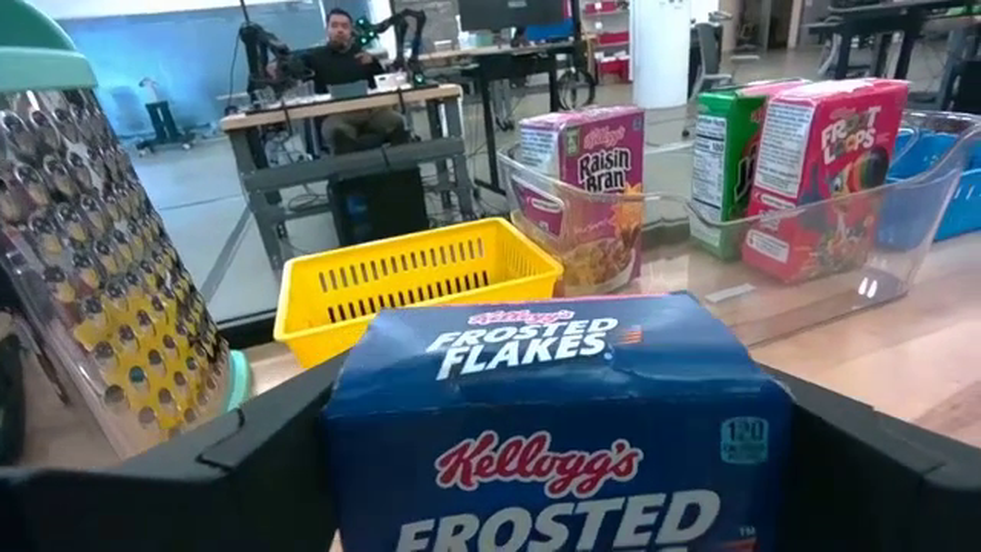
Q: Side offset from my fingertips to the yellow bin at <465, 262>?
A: Left: 0.033 m
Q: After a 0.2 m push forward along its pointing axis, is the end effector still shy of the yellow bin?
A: Yes
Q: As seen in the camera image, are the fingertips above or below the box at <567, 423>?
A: Above
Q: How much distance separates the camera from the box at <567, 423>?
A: About 0.069 m
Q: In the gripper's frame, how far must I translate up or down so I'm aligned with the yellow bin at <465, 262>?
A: Down: 0.056 m
